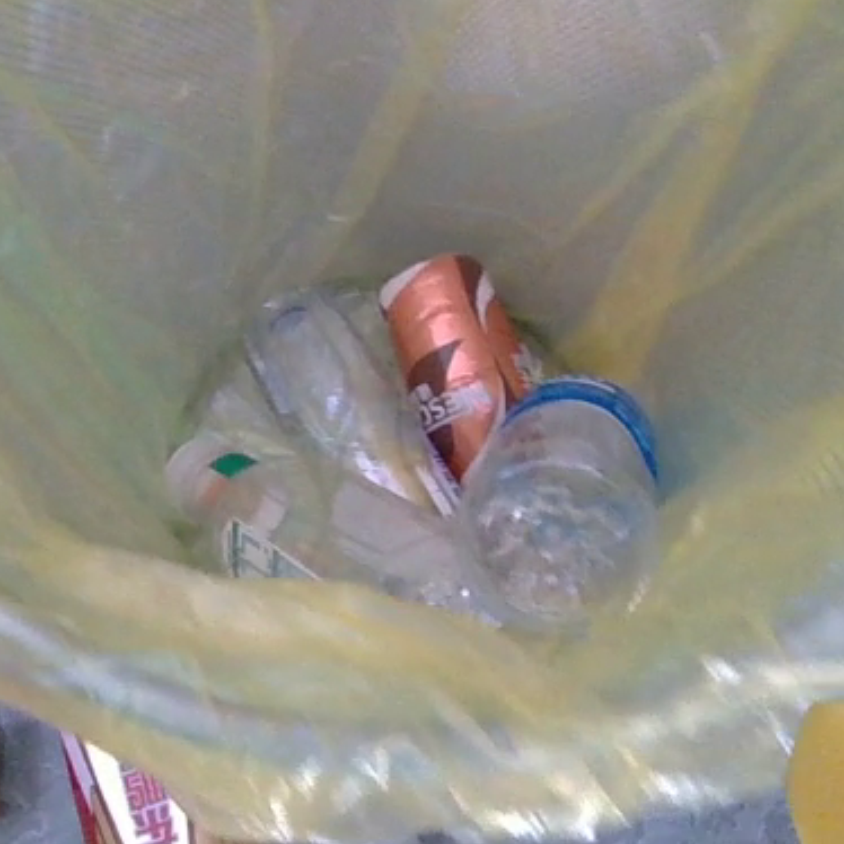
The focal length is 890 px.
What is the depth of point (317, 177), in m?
0.38
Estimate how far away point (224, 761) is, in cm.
13.6
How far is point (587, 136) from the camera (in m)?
0.32
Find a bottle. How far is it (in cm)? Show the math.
Pixel: (560, 515)
Endpoints: (463, 503), (655, 503)
Size in pixels = 655 - 463 = 192 px
Physical size ≈ 6.3 cm
Depth = focal length · physical size / size in pixels = 890 · 6.3 / 192 = 29.2 cm
